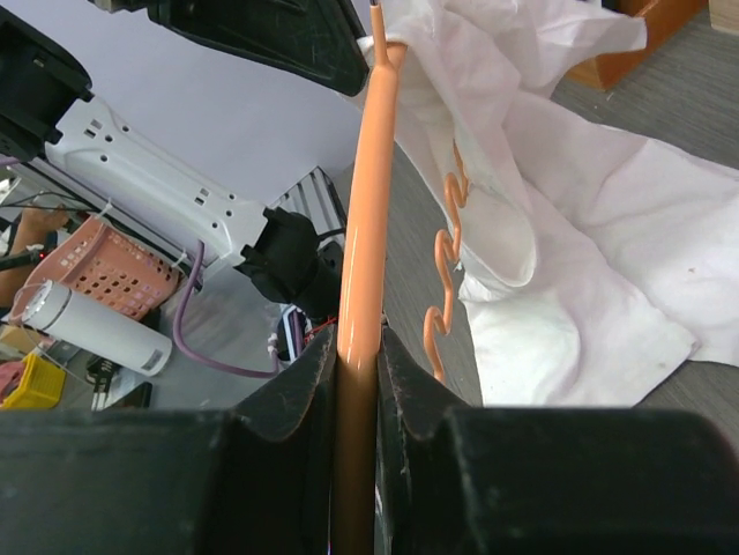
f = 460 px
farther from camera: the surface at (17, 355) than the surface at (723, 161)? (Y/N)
Y
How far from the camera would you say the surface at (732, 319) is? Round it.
approx. 31 cm
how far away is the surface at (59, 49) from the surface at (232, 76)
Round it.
approx. 31 cm
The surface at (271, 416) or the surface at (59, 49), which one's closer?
the surface at (271, 416)
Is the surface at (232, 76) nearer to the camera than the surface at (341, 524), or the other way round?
the surface at (341, 524)
